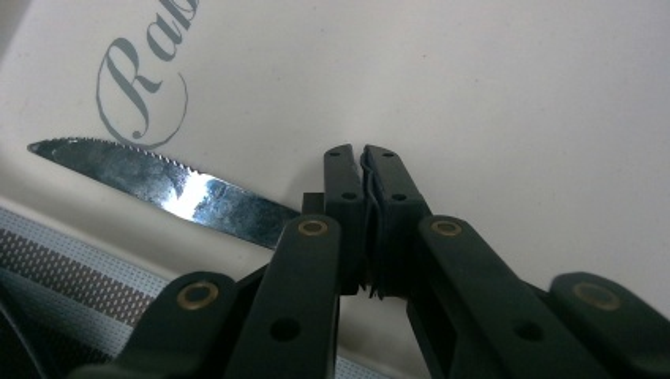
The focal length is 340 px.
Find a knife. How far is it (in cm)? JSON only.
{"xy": [193, 195], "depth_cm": 10.9}
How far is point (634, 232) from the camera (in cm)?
11.0
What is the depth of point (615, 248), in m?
0.110
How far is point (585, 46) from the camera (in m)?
0.112
